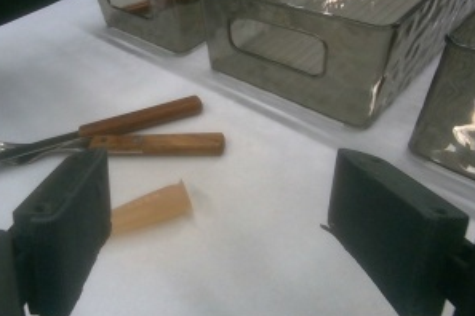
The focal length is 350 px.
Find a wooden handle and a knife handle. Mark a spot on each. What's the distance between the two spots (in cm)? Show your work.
Wooden handle: pixel (184, 107), depth ≈ 27.3 cm
Knife handle: pixel (178, 144), depth ≈ 24.2 cm
Gap in the image plane ≈ 2.9 cm
Depth gap = 27.3 - 24.2 = 3.1 cm
Straight-line distance = √(gap in the image plane² + depth gap²) = √(2.9² + 3.1²) = 4.2 cm
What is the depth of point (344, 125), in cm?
24.3
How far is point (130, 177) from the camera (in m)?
0.24
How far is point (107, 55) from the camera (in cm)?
37.5
